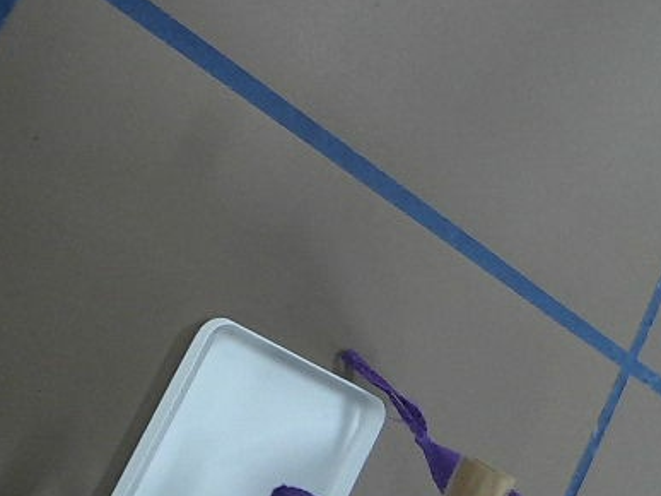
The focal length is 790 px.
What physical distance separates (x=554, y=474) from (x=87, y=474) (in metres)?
0.278

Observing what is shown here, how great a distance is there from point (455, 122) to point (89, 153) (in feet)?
0.597

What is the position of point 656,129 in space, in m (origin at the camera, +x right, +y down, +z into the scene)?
(0.189, -0.070, 0.477)

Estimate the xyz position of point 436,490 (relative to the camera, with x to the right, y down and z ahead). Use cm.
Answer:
(5.4, 12.4, 42.6)

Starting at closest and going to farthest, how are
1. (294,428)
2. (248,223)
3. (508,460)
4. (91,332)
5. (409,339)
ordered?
(91,332) < (248,223) < (294,428) < (409,339) < (508,460)

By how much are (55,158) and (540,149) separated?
255mm

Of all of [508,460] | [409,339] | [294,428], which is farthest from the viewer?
[508,460]

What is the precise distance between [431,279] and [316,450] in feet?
0.324

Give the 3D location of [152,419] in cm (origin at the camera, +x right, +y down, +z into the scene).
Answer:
(-7.3, 7.0, 32.6)

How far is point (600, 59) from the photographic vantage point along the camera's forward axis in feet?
1.443

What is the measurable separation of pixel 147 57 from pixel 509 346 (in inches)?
9.87

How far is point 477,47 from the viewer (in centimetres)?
38.9

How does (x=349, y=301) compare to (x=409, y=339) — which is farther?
(x=409, y=339)

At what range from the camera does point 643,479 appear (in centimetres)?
52.7

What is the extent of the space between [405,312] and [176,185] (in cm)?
13.8

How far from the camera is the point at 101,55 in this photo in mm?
287

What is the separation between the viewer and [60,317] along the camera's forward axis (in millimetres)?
297

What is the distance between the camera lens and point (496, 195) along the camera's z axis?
414 mm

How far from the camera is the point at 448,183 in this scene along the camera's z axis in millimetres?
394

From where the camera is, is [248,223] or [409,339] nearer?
[248,223]

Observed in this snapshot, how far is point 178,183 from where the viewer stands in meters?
0.314

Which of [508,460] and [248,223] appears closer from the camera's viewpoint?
[248,223]

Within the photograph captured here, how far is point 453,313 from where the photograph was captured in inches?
16.19
